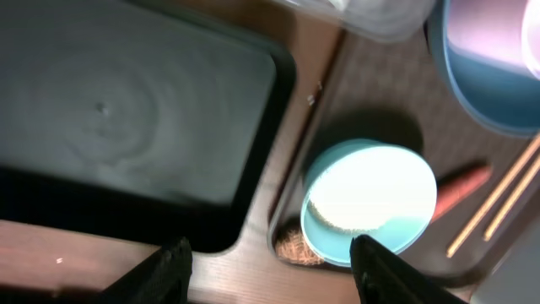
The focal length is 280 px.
Input: Is the claim 'the dark brown serving tray near (x=386, y=102) is not on the left side of the photo' correct?
Output: Yes
Input: If the wrist turned the camera toward the dark brown serving tray near (x=386, y=102), would it be turning right or left?
Output: Right
Input: To approach the carrot, should a gripper at the image's centre head right or left in the picture?
Output: Right
